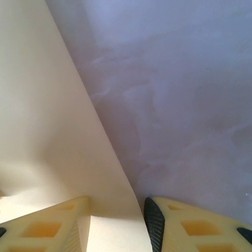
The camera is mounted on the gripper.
To be level with the paper near <15, 94>, the gripper must still advance 21 mm.
I need to move sideways to line up with the paper near <15, 94>, and the move is 48 mm to the left.
